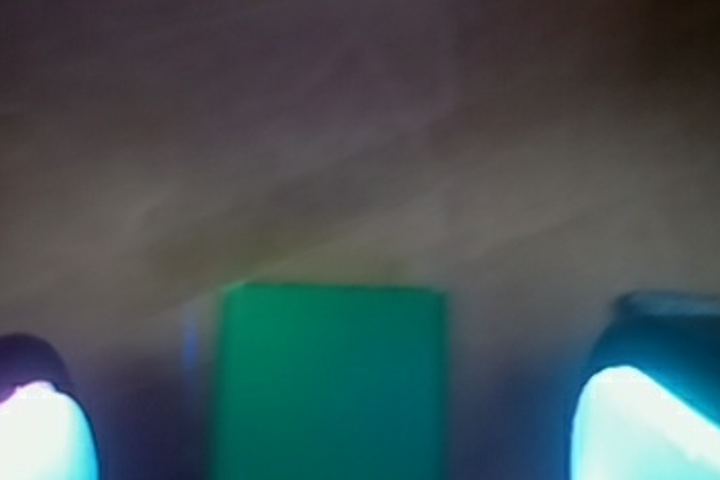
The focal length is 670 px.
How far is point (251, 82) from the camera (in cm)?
9.3
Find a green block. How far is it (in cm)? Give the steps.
Location: (328, 413)
Opposite edges: (215, 455), (444, 459)
Size in the image = √((444 − 215)² + (459 − 455)²) = 229 px
True size ≈ 2.8 cm
Depth = focal length × true size ÷ size in the image = 670 × 2.8 ÷ 229 = 8.2 cm
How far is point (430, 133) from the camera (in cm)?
9.3
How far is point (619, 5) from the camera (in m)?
0.093
